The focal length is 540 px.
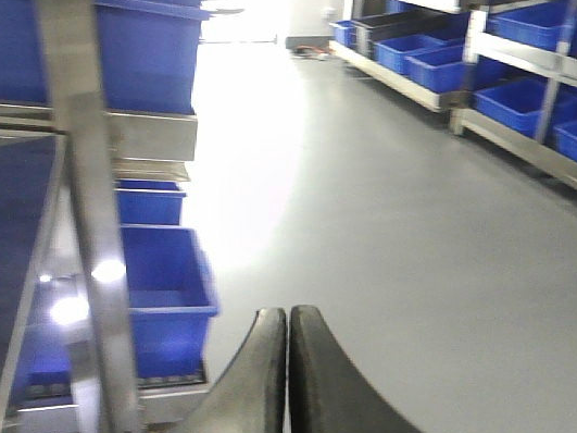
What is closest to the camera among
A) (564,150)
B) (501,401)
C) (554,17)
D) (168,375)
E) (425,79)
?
(168,375)

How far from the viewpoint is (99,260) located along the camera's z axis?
0.77 meters

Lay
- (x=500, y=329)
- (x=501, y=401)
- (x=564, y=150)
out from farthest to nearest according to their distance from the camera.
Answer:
(x=564, y=150) > (x=500, y=329) > (x=501, y=401)

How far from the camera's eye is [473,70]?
3011mm

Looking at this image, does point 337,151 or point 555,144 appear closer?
point 555,144

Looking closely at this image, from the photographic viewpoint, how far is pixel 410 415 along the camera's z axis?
1.32m

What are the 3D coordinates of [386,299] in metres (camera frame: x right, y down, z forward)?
(0.315, 0.268, 1.744)

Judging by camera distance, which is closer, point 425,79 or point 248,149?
point 248,149

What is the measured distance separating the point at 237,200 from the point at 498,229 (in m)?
1.09

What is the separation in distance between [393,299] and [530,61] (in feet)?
5.10

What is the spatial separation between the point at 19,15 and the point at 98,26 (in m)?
0.10

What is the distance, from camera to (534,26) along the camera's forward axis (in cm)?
256.7

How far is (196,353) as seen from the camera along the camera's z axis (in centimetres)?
104.0

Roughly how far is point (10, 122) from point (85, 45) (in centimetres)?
15.5

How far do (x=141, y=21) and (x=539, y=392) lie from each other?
128.7 centimetres

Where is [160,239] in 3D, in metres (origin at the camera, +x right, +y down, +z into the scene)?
(-0.299, 0.055, 1.260)

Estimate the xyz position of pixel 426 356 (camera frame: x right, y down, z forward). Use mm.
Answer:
(383, 388, 1511)

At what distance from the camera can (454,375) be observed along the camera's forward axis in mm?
1444

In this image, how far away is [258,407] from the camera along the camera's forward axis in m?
0.08

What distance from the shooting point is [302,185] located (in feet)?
8.28

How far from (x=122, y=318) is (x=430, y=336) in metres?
1.03

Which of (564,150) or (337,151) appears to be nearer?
(564,150)

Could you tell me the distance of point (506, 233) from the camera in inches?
84.78
